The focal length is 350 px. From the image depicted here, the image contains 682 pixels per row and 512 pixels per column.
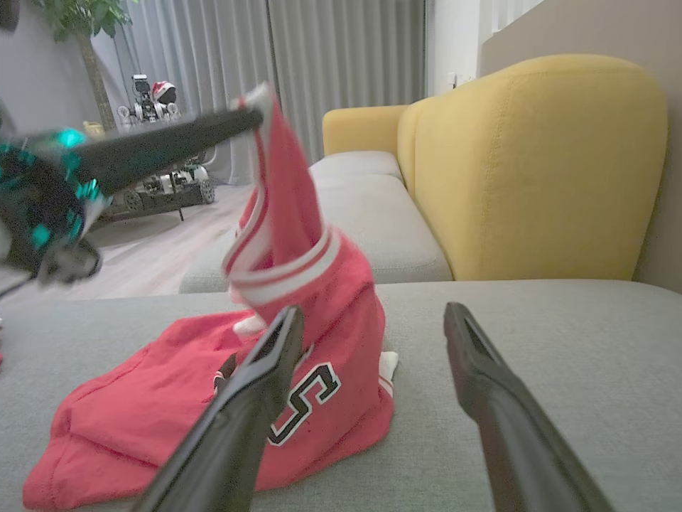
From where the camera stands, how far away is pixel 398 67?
347.0cm

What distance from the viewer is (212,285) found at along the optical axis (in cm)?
69.8

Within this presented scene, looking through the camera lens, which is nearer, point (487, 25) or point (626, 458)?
point (626, 458)

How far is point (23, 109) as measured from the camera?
8.719 ft

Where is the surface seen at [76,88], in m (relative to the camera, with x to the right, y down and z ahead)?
(-2.211, -1.397, 3.137)

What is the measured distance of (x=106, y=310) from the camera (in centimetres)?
50.5

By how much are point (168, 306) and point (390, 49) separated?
11.888 feet

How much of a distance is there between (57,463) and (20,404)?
118 mm

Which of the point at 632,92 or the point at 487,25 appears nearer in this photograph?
the point at 632,92

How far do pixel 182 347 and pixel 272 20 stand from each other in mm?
3876

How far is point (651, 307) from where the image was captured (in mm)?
398

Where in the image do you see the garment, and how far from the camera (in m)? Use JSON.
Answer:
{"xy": [317, 299], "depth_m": 0.207}

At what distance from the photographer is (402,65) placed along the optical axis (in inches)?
136.12

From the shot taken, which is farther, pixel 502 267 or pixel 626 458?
pixel 502 267

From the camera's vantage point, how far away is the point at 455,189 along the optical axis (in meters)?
0.703

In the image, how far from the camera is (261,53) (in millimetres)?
3575

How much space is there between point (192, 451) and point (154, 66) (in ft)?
14.825

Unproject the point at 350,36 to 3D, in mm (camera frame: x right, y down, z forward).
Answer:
(95, -2045, 3431)
